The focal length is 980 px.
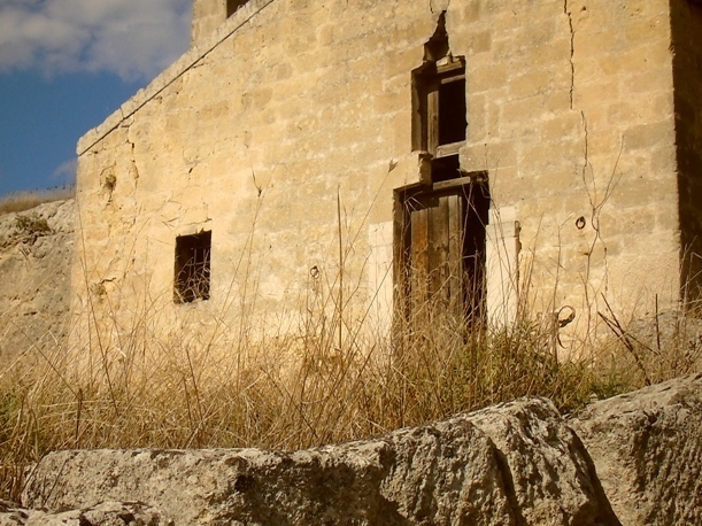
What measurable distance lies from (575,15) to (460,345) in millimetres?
4794

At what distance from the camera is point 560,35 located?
7921 mm

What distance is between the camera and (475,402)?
3.55 meters

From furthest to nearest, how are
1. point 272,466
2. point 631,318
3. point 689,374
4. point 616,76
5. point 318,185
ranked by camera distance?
point 318,185, point 616,76, point 631,318, point 689,374, point 272,466

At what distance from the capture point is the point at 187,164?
32.9ft

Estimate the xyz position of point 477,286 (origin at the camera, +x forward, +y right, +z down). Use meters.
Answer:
(8.34, 1.06, 0.20)

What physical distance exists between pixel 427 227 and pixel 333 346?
168 inches

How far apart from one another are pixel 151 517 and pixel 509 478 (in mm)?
1065

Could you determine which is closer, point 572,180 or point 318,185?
point 572,180

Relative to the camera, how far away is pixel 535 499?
105 inches

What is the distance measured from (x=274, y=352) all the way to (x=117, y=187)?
7.12 meters

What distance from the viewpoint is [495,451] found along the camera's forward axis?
2649 mm

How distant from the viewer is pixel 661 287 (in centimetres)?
704

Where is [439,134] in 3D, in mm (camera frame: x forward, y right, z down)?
(8758, 777, -1138)

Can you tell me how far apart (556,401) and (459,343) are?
1.41 feet

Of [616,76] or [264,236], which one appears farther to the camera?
[264,236]

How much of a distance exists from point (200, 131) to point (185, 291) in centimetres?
165

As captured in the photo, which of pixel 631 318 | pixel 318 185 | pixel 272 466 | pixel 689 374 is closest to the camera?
pixel 272 466

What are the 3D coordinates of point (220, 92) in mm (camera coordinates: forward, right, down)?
(9896, -1333, -1731)

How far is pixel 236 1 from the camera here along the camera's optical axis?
10821 millimetres

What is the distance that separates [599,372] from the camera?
453cm

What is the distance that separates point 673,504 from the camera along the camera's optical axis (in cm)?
299

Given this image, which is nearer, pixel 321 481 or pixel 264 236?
pixel 321 481
